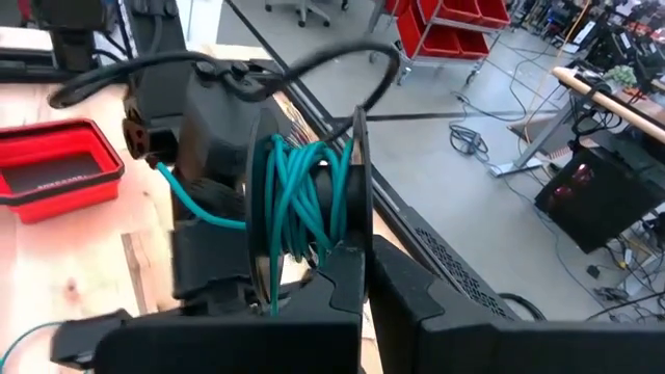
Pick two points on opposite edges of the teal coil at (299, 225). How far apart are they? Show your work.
True size ≈ 2.7 cm
Endpoints: (266, 223), (345, 230)
Size in pixels = √((345 − 266)² + (230 − 223)²) = 79 px
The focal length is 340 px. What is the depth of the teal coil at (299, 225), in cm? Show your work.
Depth = focal length × true size / size in pixels = 340 × 2.7 / 79 = 11.6 cm
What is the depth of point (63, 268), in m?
0.34
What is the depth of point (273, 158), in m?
0.12
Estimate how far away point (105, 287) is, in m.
0.34
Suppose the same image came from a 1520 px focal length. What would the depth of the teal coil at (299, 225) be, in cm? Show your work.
Depth = focal length × true size / size in pixels = 1520 × 2.7 / 79 = 51.9 cm
